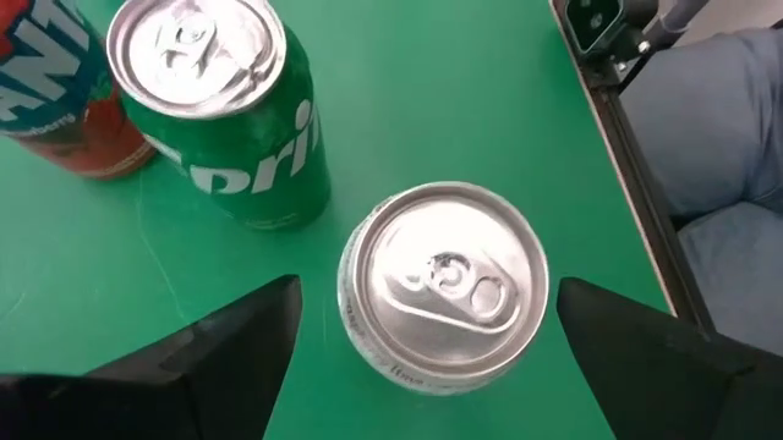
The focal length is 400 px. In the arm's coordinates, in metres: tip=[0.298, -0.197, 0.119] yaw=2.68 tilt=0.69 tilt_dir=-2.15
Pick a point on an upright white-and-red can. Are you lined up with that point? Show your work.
Upright white-and-red can: pixel (443, 287)
Where the gripper would land if lowered vertically: (431, 292)
Error right in the image ≈ 0.003 m
Error up in the image ≈ 0.001 m
Image right, in the arm's axes = (cos(yaw), sin(yaw)) = (cos(2.68), sin(2.68)) = (-0.895, 0.445)
Image up, in the arm's axes = (-sin(yaw), cos(yaw)) = (-0.445, -0.895)
Move = error right · image right + error up · image up = 0.003 · (-0.895, 0.445) + 0.001 · (-0.445, -0.895) = (-0.003, 0.000) m
New position = tip + move = (0.298, -0.197) + (-0.003, 0.000) = (0.295, -0.197) m
Length of the move = √((-0.003)² + 0.000²) = 0.003 m
Lined up (within 0.02 m)? 0.003 < 0.02, so yes
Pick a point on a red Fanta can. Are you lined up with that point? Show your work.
Red Fanta can: pixel (49, 73)
Where the gripper would land if lowered vertically: (431, 292)
Error right in the image ≈ -0.147 m
Error up in the image ≈ 0.091 m
Image right, in the arm's axes = (cos(yaw), sin(yaw)) = (cos(2.68), sin(2.68)) = (-0.895, 0.445)
Image up, in the arm's axes = (-sin(yaw), cos(yaw)) = (-0.445, -0.895)
Move = error right · image right + error up · image up = -0.147 · (-0.895, 0.445) + 0.091 · (-0.445, -0.895) = (0.091, -0.147) m
New position = tip + move = (0.298, -0.197) + (0.091, -0.147) = (0.389, -0.344) m
Length of the move = √(0.091² + (-0.147)²) = 0.173 m
Lined up (within 0.02 m)? 0.173 ≥ 0.02, so no
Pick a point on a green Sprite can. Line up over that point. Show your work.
Green Sprite can: pixel (220, 110)
Where the gripper would land if lowered vertically: (431, 292)
Error right in the image ≈ -0.063 m
Error up in the image ≈ 0.052 m
Image right, in the arm's axes = (cos(yaw), sin(yaw)) = (cos(2.68), sin(2.68)) = (-0.895, 0.445)
Image up, in the arm's axes = (-sin(yaw), cos(yaw)) = (-0.445, -0.895)
Move = error right · image right + error up · image up = -0.063 · (-0.895, 0.445) + 0.052 · (-0.445, -0.895) = (0.033, -0.075) m
New position = tip + move = (0.298, -0.197) + (0.033, -0.075) = (0.331, -0.272) m
Length of the move = √(0.033² + (-0.075)²) = 0.082 m
Already lined up (within 0.02 m)? 0.082 ≥ 0.02, so no
